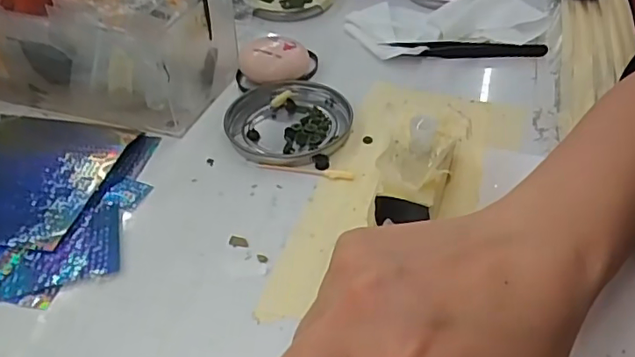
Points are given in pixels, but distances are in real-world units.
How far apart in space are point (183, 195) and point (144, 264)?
5.1 centimetres

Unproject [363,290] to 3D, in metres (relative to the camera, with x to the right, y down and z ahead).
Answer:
(0.014, 0.032, 0.159)

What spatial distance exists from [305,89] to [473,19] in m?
0.161

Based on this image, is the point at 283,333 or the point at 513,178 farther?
the point at 513,178

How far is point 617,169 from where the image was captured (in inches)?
8.62

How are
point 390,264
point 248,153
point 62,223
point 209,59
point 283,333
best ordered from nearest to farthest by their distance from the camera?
point 390,264 → point 283,333 → point 62,223 → point 248,153 → point 209,59

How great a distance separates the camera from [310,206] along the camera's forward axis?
1.017ft

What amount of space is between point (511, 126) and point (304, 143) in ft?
0.451

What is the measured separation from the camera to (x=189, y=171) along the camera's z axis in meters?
0.336

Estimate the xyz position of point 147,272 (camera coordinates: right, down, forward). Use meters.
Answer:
(-0.082, 0.046, 0.282)

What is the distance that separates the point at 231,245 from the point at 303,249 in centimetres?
3.7

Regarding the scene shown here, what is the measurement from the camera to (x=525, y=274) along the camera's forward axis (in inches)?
6.79

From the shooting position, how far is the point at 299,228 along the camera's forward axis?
0.981 feet

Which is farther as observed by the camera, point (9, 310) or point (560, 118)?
point (560, 118)

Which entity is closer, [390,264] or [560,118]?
[390,264]

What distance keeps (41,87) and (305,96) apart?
0.169 meters

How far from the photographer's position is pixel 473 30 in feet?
1.424

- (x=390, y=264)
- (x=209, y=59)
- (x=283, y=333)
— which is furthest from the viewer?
(x=209, y=59)

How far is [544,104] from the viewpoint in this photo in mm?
370

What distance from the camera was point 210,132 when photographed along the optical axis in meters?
0.358

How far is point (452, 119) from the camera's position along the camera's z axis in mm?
308

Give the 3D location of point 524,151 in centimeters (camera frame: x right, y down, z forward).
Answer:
(13.0, -1.7, 33.4)
